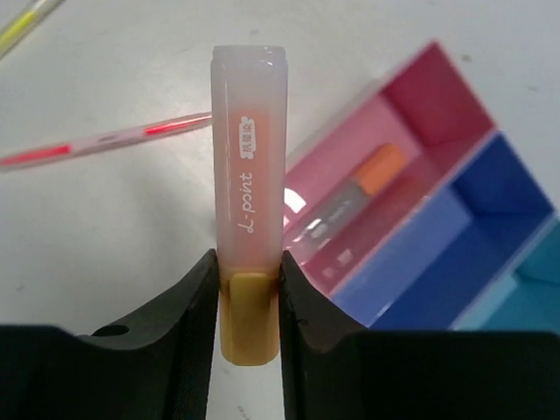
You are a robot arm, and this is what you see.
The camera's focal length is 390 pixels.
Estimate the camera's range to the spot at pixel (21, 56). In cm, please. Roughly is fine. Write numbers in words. twenty-five centimetres
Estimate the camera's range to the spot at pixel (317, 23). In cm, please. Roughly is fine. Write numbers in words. thirty-one centimetres
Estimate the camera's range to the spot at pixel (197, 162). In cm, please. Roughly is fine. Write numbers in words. twenty-eight centimetres
